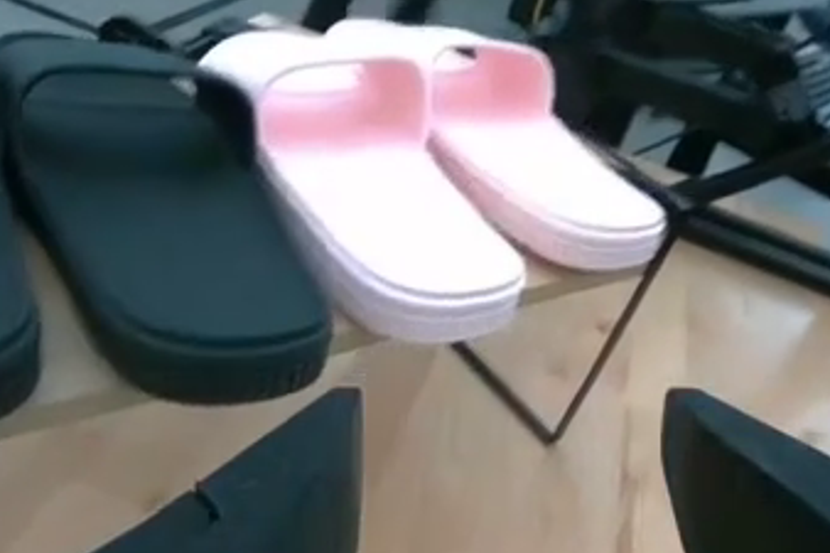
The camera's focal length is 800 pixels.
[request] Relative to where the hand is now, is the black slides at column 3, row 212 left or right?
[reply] left
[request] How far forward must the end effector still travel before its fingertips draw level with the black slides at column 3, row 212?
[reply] approx. 155 millimetres
